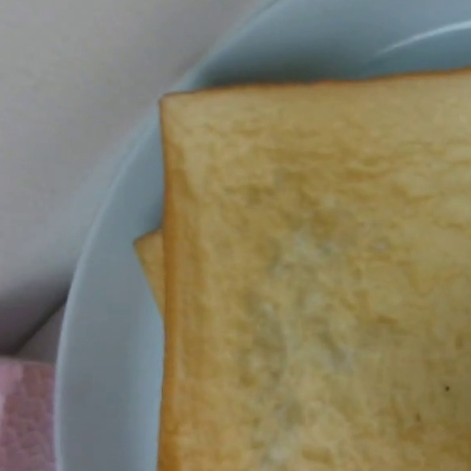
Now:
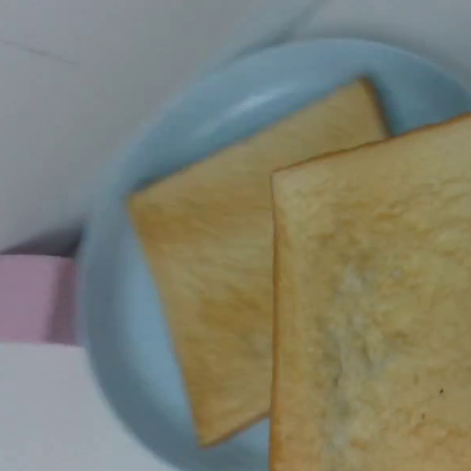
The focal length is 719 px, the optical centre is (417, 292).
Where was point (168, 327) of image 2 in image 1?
out of view
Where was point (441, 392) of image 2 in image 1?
moved
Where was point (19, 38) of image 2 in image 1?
out of view
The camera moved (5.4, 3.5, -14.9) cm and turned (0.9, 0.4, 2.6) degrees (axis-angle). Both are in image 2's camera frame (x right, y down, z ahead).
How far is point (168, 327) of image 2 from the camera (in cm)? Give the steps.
In image 1: out of view, so can't triangulate
Depth ≈ 30.5 cm
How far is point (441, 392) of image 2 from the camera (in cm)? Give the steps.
In image 1: it moved, so can't triangulate
Depth ≈ 14.1 cm
